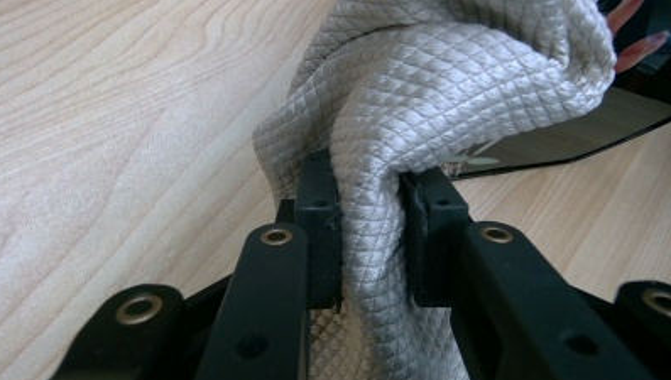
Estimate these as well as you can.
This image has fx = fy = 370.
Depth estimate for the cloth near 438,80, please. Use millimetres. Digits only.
84

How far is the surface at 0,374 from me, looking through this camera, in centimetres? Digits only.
10.9

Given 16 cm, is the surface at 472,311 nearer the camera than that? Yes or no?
Yes.

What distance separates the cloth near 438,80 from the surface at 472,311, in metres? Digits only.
0.051

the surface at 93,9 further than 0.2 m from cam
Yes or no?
No.

